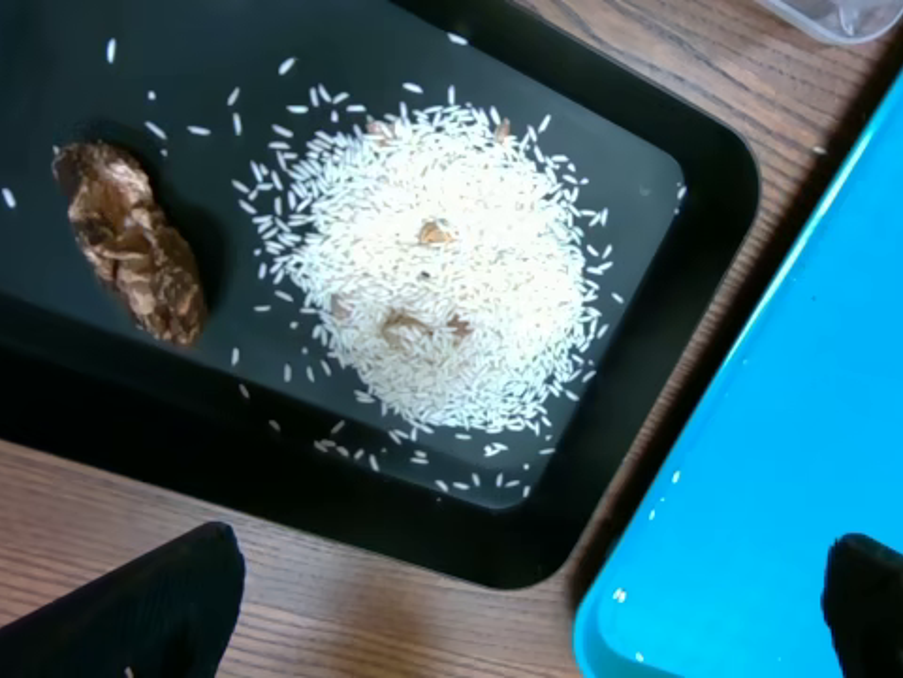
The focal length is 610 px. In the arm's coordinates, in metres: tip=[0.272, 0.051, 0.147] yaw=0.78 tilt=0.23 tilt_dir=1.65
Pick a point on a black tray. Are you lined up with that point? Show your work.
Black tray: pixel (51, 377)
Where the gripper would land: (476, 324)
Error right in the image ~ -0.153 m
Error up in the image ~ -0.015 m
Image right, in the arm's axes = (cos(yaw), sin(yaw)) = (cos(0.78), sin(0.78)) = (0.711, 0.703)
Image up, in the arm's axes = (-sin(yaw), cos(yaw)) = (-0.703, 0.711)
Move = error right * image right + error up * image up = -0.153 * (0.711, 0.703) + (-0.015) * (-0.703, 0.711) = (-0.098, -0.118) m
New position = tip + move = (0.272, 0.051) + (-0.098, -0.118) = (0.174, -0.067) m
Length of the move = sqrt((-0.098)**2 + (-0.118)**2) = 0.153 m
Lined up (within 0.02 m)? 0.153 >= 0.02, so no
